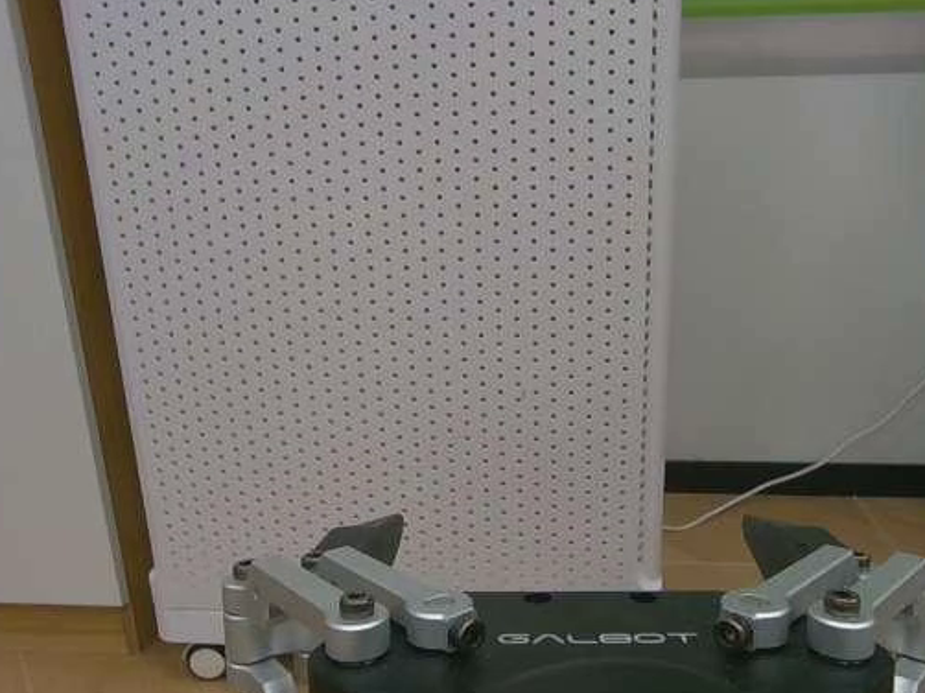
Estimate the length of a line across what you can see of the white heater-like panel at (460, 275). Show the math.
Actual size ≈ 54.1 cm
Opposite edges: (107, 275), (666, 275)
Size in pixels = 666 - 107 = 559 px
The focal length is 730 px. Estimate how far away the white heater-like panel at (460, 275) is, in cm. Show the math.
Distance from the camera = focal length × actual size / size in pixels = 730 × 54.1 / 559 = 70.6 cm
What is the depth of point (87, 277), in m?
0.755
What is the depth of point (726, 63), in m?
1.095
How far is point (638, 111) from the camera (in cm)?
63.3
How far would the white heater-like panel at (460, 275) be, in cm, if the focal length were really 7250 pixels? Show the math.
Distance from the camera = focal length × actual size / size in pixels = 7250 × 54.1 / 559 = 701.7 cm
